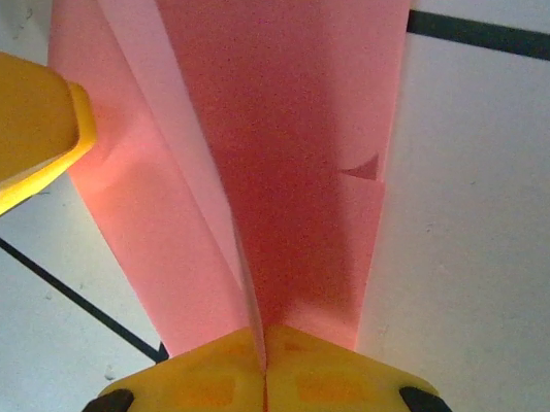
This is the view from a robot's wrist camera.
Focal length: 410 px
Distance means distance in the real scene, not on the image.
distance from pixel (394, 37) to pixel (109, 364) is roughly 12.2 cm
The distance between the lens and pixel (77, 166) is 11.6 cm.
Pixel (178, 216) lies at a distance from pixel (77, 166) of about 3.8 cm.
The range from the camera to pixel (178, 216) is 10.4 cm.
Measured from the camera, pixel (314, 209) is 8.7 cm away.
